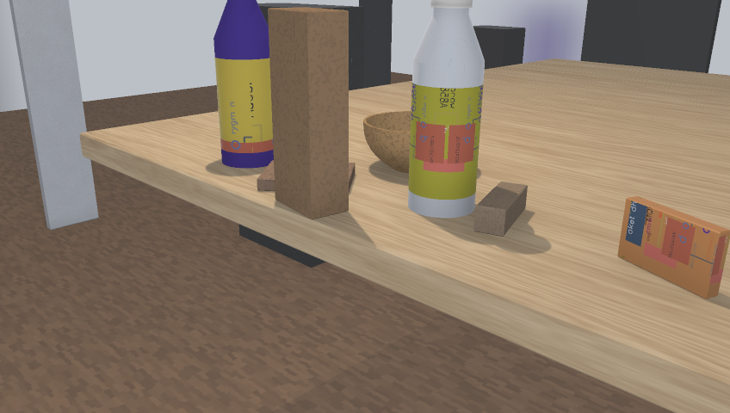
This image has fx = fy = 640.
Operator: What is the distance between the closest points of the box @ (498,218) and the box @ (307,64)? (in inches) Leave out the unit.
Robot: 4.0
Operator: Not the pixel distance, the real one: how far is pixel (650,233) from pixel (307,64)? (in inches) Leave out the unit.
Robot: 10.0
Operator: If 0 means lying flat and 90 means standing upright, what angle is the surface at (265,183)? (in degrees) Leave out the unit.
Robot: 88
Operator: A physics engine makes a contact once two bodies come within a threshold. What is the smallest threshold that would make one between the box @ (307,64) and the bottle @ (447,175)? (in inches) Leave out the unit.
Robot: 1.9
